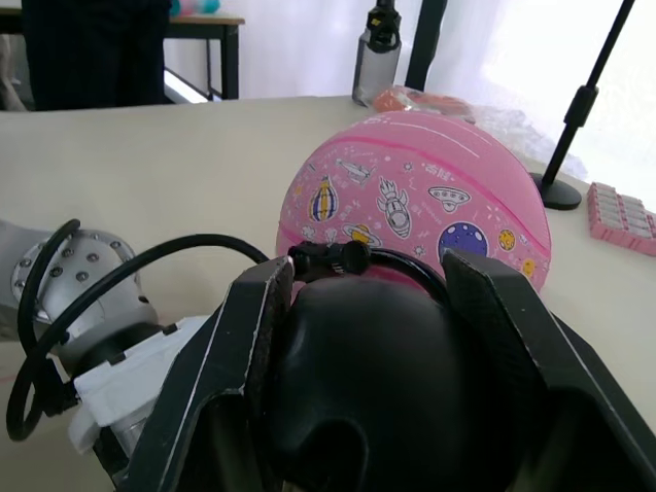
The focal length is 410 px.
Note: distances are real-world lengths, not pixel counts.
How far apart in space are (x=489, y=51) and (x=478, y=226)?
0.815 meters

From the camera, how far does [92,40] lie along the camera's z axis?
949 mm

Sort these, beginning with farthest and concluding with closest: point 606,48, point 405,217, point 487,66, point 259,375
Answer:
point 487,66 → point 606,48 → point 405,217 → point 259,375

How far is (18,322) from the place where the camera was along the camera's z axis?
187 millimetres

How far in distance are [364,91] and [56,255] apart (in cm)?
73.0

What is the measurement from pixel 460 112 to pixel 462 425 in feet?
2.313

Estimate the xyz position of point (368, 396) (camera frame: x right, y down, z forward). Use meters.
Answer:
(0.006, 0.023, 0.062)

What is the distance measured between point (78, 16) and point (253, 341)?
115.1cm

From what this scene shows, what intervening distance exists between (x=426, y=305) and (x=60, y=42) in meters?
1.175

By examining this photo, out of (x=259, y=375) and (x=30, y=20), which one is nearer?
(x=259, y=375)

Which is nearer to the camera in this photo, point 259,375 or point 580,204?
point 259,375

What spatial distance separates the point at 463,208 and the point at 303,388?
0.533 feet

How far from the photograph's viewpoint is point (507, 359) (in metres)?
0.064

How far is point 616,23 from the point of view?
47.3 cm

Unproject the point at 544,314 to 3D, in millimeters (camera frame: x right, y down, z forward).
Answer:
(35, 11, 64)

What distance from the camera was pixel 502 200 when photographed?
212mm

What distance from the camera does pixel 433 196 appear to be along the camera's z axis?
20.4 centimetres

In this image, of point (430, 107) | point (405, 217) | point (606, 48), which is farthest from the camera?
point (430, 107)

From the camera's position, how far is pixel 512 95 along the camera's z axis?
835mm

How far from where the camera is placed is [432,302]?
0.081 m

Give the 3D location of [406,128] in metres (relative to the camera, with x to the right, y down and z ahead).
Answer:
(0.045, -0.069, 0.232)

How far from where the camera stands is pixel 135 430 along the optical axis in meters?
0.160

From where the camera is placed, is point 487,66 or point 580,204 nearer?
point 580,204
